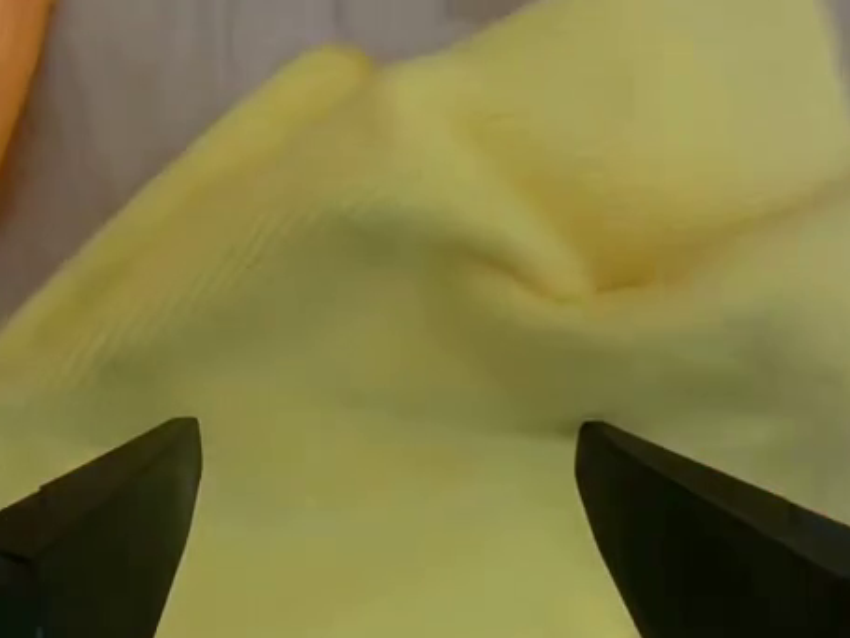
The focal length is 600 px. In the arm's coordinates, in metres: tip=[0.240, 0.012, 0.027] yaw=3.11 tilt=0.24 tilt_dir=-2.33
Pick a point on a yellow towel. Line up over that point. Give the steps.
Yellow towel: at (515, 235)
Where the gripper would land: (378, 413)
Gap right in the image ≈ 0.020 m
Gap up in the image ≈ 0.037 m
Image right, in the arm's axes = (cos(yaw), sin(yaw)) = (cos(3.11), sin(3.11)) = (-1.000, 0.032)
Image up, in the arm's axes = (-sin(yaw), cos(yaw)) = (-0.032, -1.000)
Move = gap right * image right + gap up * image up = 0.020 * (-1.000, 0.032) + 0.037 * (-0.032, -1.000) = (-0.021, -0.036) m
New position = tip + move = (0.240, 0.012) + (-0.021, -0.036) = (0.219, -0.024) m
Distance to move = sqrt((-0.021)^2 + (-0.036)^2) = 0.042 m
Already lined up (within 0.02 m)? 0.042 >= 0.02, so no
